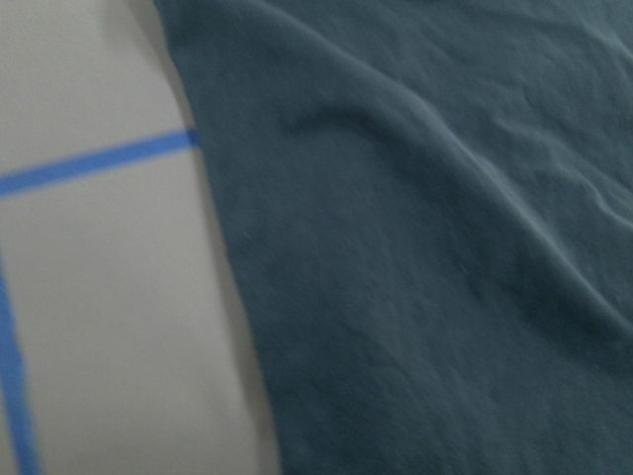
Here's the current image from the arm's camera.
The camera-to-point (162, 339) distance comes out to 0.18 m.
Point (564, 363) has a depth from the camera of 0.20 m.
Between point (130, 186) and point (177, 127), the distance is 0.03 m.
